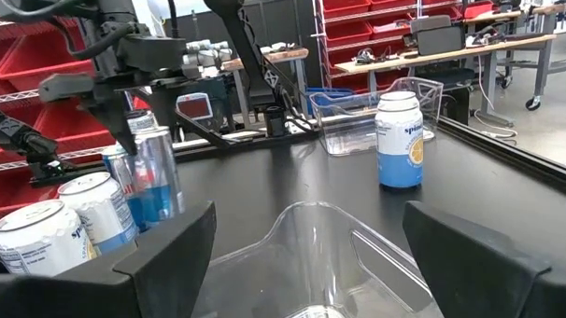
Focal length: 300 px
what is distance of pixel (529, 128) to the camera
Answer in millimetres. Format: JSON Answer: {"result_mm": 2280}
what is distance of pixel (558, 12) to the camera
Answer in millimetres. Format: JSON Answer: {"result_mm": 2336}
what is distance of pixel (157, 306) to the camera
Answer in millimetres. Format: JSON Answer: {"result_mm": 67}
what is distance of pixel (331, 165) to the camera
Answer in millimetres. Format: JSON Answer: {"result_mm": 596}
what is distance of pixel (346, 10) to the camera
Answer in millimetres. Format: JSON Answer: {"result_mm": 3112}
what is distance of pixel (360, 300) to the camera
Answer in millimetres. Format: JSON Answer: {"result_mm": 284}
